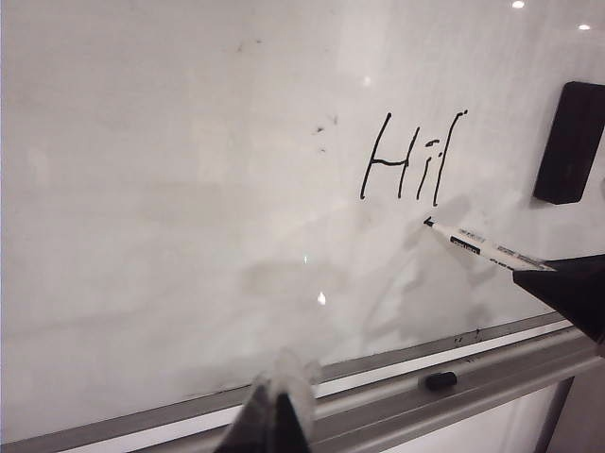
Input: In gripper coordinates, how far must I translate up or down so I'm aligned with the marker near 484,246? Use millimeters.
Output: For the arm to point straight at the marker near 484,246, its up/down shift in the gripper's frame is 120 millimeters down.
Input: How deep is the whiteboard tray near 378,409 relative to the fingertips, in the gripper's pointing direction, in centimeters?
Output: 22.7 centimeters in the pointing direction.
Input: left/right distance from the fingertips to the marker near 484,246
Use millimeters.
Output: Something like 161 millimeters to the right.
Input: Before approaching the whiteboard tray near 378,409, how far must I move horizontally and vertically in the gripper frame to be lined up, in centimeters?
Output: It's 7.6 centimeters to the right and 29.1 centimeters down in the gripper's frame.
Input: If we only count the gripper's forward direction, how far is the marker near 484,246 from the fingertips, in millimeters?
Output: 262 millimeters more.
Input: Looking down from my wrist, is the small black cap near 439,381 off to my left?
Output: No
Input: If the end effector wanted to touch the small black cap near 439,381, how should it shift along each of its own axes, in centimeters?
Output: Measured from the fingertips in the gripper's frame, the small black cap near 439,381 lies 14.9 centimeters to the right, 30.2 centimeters down and 27.2 centimeters forward.
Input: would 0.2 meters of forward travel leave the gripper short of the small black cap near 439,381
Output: Yes
